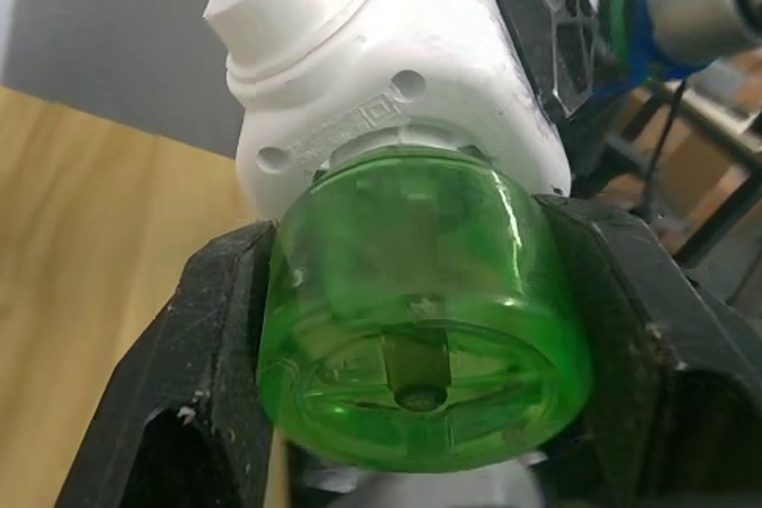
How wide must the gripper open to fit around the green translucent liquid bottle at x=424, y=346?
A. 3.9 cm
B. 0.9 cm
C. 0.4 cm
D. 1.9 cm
A
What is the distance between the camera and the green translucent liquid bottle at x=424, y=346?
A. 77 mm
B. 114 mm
A
